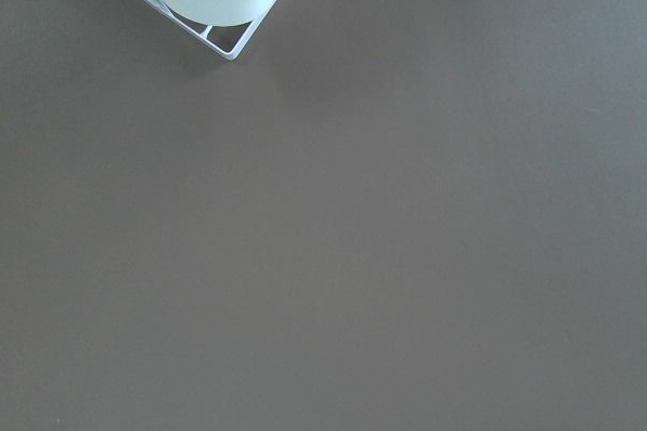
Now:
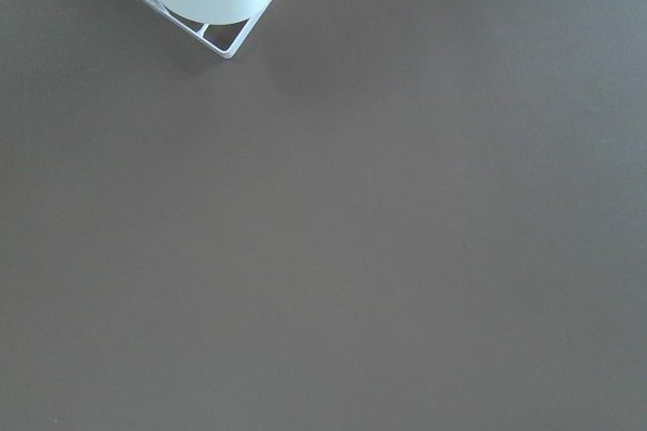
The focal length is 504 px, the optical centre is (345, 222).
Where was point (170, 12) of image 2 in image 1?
[174, 13]
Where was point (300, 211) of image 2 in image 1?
[302, 212]
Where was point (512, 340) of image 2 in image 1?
[513, 341]
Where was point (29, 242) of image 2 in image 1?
[32, 241]
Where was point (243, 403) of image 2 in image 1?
[244, 403]
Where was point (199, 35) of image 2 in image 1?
[203, 36]
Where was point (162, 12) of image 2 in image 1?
[165, 13]
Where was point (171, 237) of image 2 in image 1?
[174, 237]
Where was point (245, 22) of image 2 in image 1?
[248, 24]
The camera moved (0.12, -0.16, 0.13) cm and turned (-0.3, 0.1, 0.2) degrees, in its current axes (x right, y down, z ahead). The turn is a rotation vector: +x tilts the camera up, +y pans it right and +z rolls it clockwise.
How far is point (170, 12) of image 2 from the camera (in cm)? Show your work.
Match in image 1: (174, 13)
Lens distortion: small
With the camera's turn undone = (174, 13) rotated by (0.3, -0.1, -0.2) degrees = (172, 10)
Parallax in x = 172 − 170 = 2 px, too small to triangulate
Estimated depth ≈ 39.4 cm
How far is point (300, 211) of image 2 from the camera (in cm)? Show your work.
Match in image 1: (302, 212)
Lens distortion: small
With the camera's turn undone = (302, 212) rotated by (0.3, -0.1, -0.2) degrees = (301, 210)
Parallax in x = 301 − 300 = 1 px, too small to triangulate
Estimated depth ≈ 40.6 cm
